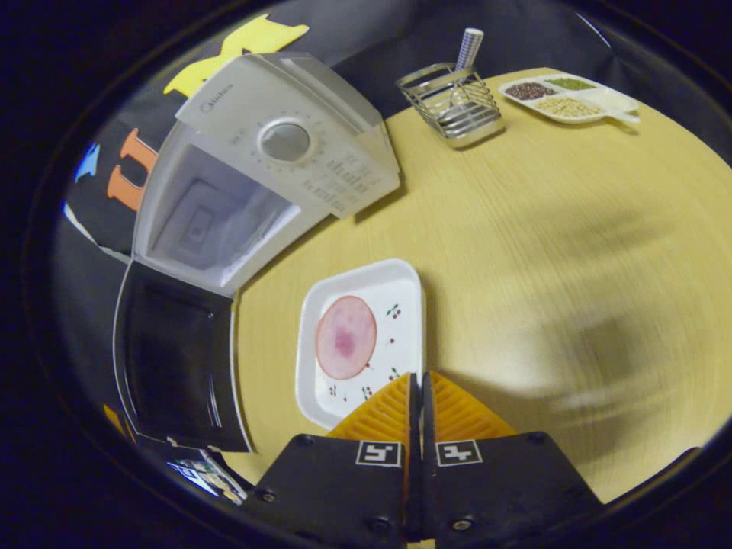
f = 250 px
Let me check the distance from the white plate seen at (399, 341) to the table seen at (569, 252). Answer in millimetres.
=> About 142 millimeters
Quick one: the table seen at (569, 252) or the white plate seen at (399, 341), which is farther out from the camera?
=> The white plate
Who is nearer to the camera, pixel (549, 173) or pixel (271, 243)?
=> Pixel (549, 173)
